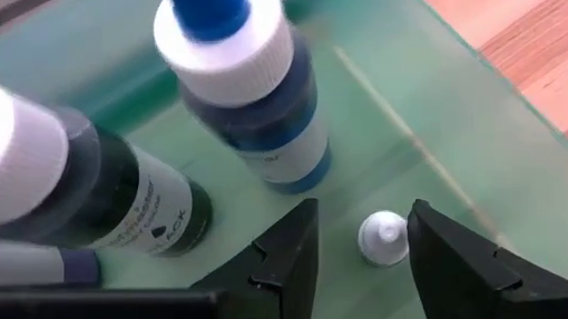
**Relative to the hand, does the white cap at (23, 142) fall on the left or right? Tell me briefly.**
The answer is left.

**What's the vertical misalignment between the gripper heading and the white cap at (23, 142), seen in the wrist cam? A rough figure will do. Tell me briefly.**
A correction of 3cm up.

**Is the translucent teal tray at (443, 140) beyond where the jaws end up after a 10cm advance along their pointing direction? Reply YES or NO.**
NO

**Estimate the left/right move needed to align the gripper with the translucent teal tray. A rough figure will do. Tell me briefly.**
About 4cm right.

